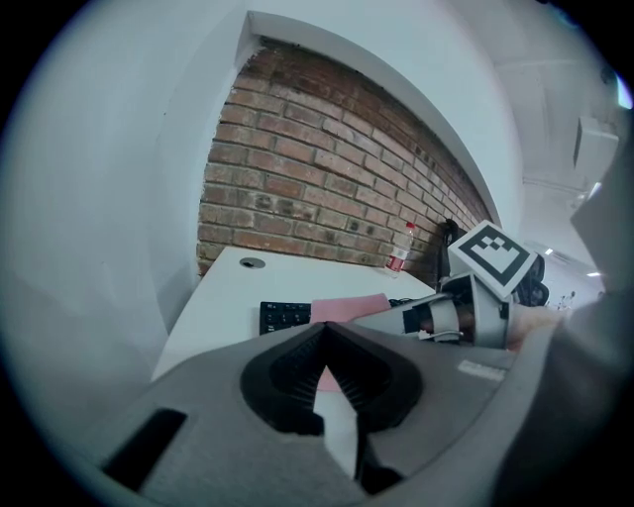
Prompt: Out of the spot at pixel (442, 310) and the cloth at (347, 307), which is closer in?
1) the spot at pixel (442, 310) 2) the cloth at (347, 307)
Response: 1)

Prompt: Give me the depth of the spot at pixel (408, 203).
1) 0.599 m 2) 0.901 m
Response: 1)

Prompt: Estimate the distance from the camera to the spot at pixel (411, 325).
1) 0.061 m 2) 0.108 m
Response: 2)

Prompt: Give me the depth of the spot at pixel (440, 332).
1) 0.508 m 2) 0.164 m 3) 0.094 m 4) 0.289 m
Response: 3)

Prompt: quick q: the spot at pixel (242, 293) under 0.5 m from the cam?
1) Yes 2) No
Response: 1)

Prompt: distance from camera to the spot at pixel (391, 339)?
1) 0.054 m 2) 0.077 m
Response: 2)

